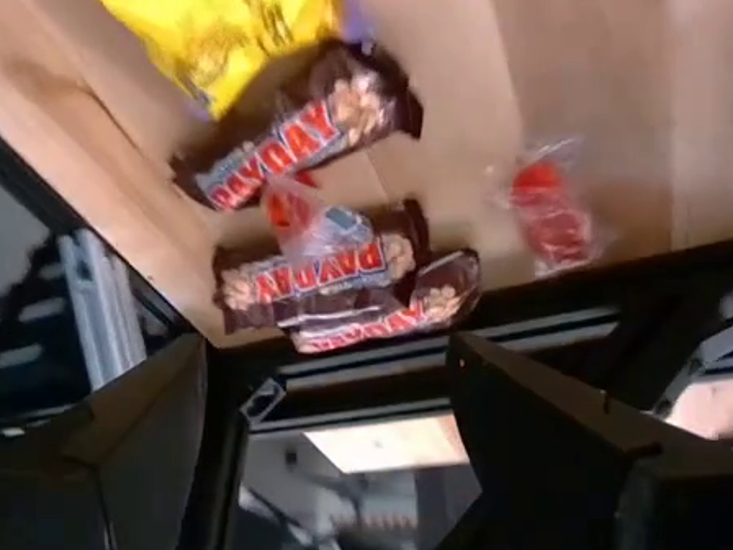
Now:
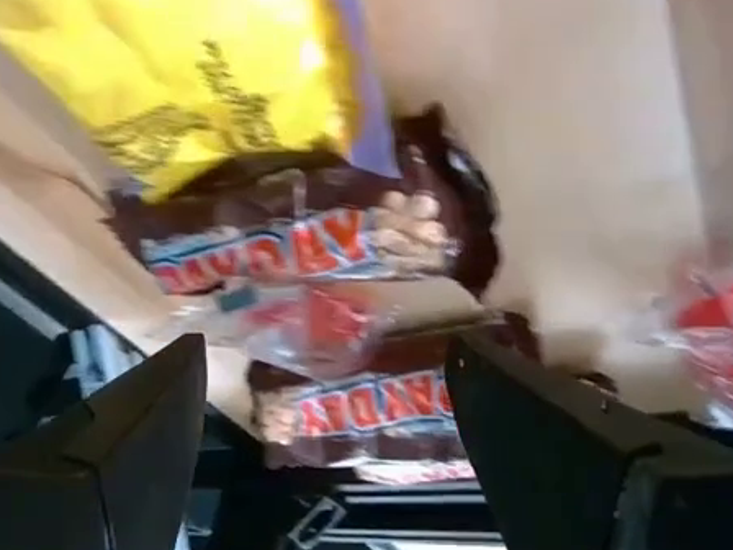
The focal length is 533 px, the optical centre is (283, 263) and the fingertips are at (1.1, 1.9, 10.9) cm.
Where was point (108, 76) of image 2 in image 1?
[181, 9]
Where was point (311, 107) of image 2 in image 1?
[312, 0]
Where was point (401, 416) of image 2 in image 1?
[332, 278]
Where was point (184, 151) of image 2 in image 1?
[235, 62]
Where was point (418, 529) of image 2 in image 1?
[342, 409]
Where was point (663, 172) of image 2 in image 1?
[490, 76]
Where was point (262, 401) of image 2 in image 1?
[225, 278]
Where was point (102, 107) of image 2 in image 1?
[181, 36]
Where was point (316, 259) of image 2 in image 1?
[306, 145]
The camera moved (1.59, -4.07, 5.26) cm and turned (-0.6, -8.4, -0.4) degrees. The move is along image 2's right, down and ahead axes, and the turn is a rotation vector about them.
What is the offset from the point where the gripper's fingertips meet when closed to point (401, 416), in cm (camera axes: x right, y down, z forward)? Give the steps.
Same point in image 1: (332, 278)
Lens distortion: small
Without the rotation = (332, 278) rotated by (0.6, 8.4, 0.4) degrees = (412, 273)
Shift in y = 273 - 416 = -143 px
Pixels from centre = 273 - 263 = 10 px
Depth = (focal length * move down - pixels from centre * move ahead) / shift = (533 * (-4.07) - 10 * 5.26) / (-143) = (-2169.31 - 52.6) / (-143) = -2221.91 / (-143) = 15.5 cm
Right of the camera = (x - centre x) * depth / focal length = (401 - 283) * 15.5 / 533 = 3.4 cm
Down from the camera = (y - centre y) * depth / focal length = (416 - 263) * 15.5 / 533 = 4.4 cm
From the fingertips = (right, down, depth) - fingertips = (3.4, 4.4, 15.5) - (1.1, 1.9, 10.9) = (2.3, 2.5, 4.6) cm
Is that point where the fingertips would close? no
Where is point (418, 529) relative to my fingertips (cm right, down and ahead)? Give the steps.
Same point in image 1: (342, 409)
Lens distortion: small
Without the rotation = (342, 409) rotated by (0.6, 8.4, 0.4) degrees = (422, 408)
Shift in y = 408 - 529 = -121 px
Pixels from centre = 408 - 263 = 145 px
Depth = (focal length * move down - pixels from centre * move ahead) / shift = (533 * (-4.07) - 145 * 5.26) / (-121) = (-2169.31 - 762.7) / (-121) = -2932.01 / (-121) = 24.2 cm
Right of the camera = (x - centre x) * depth / focal length = (418 - 283) * 24.2 / 533 = 6.1 cm
Down from the camera = (y - centre y) * depth / focal length = (529 - 263) * 24.2 / 533 = 12.1 cm
From the fingertips = (right, down, depth) - fingertips = (6.1, 12.1, 24.2) - (1.1, 1.9, 10.9) = (5.0, 10.2, 13.3) cm
Is that point where the fingertips would close? no
